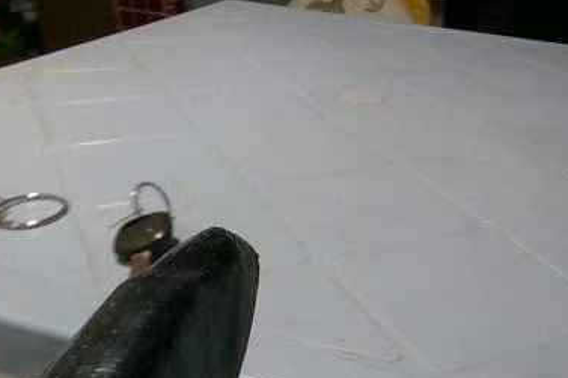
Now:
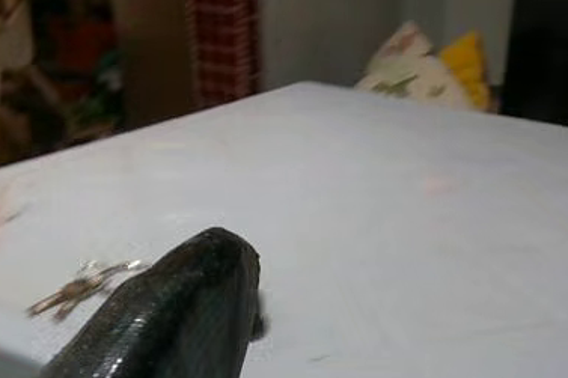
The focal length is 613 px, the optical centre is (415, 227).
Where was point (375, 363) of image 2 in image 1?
[296, 279]
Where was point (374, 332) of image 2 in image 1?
[295, 248]
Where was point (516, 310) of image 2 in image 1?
[444, 219]
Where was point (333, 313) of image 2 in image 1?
[253, 233]
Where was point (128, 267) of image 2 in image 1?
[28, 197]
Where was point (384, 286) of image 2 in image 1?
[308, 203]
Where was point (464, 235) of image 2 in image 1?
[394, 148]
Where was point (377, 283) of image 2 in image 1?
[300, 200]
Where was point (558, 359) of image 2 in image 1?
[485, 264]
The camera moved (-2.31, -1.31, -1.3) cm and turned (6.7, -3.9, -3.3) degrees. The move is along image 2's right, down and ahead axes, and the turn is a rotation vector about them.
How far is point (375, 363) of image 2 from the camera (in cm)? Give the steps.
In image 1: (296, 279)
Lens distortion: small
With the camera's turn undone = (296, 279) rotated by (-6.7, 3.9, 3.3) degrees = (332, 345)
Disparity in x = 332 − 375 = -43 px
Pixels from centre = 332 − 415 = -83 px
Depth = (focal length × move right − pixels from centre × move ahead) ÷ disparity = (613 × (-2.31) − (-83) × (-1.3)) ÷ (-43) = (-1416.03 − 107.9) ÷ (-43) = -1523.93 ÷ (-43) = 35.4 cm
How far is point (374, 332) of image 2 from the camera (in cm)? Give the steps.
In image 1: (295, 248)
Lens distortion: small
With the camera's turn undone = (295, 248) rotated by (-6.7, 3.9, 3.3) degrees = (334, 314)
Disparity in x = 334 − 374 = -40 px
Pixels from centre = 334 − 415 = -81 px
Depth = (focal length × move right − pixels from centre × move ahead) ÷ disparity = (613 × (-2.31) − (-81) × (-1.3)) ÷ (-40) = (-1416.03 − 105.3) ÷ (-40) = -1521.33 ÷ (-40) = 38.0 cm
